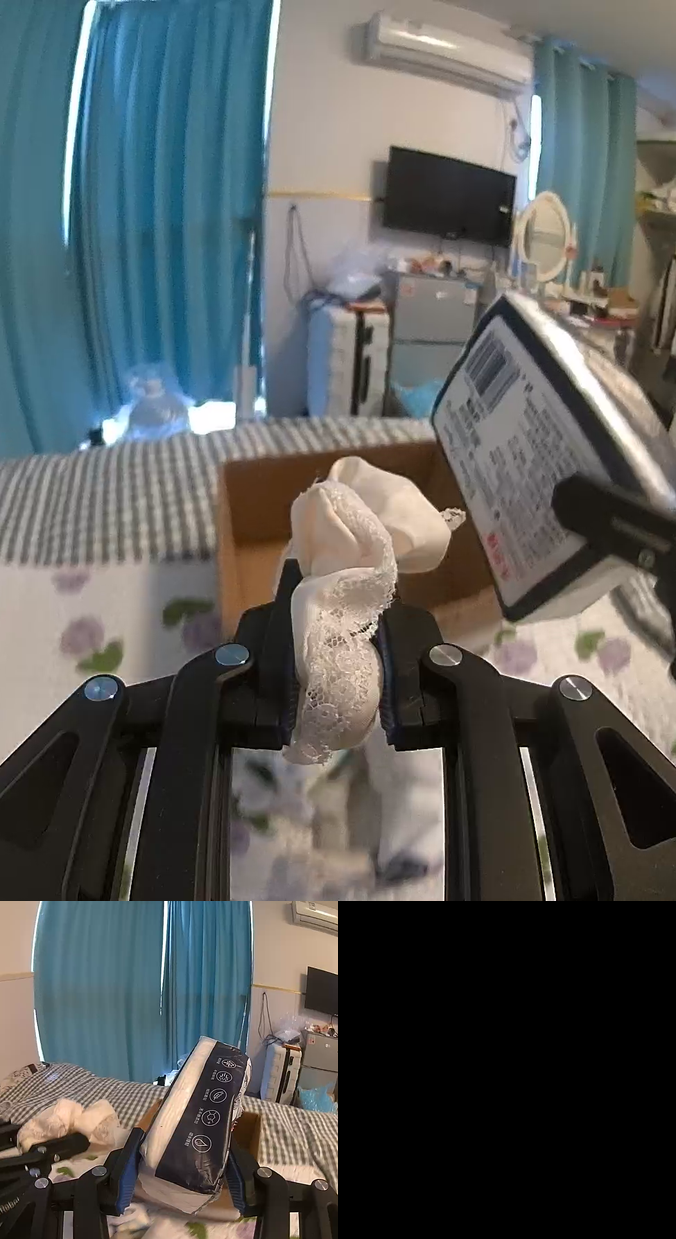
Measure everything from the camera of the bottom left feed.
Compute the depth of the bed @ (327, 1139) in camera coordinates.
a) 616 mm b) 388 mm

b)

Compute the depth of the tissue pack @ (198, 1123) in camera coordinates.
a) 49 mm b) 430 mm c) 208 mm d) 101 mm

d)

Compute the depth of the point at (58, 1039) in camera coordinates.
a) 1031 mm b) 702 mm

a)

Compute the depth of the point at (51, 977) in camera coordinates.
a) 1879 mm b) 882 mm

b)

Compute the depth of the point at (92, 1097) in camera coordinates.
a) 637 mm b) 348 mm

a)

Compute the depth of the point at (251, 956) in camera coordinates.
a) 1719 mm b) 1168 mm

a)

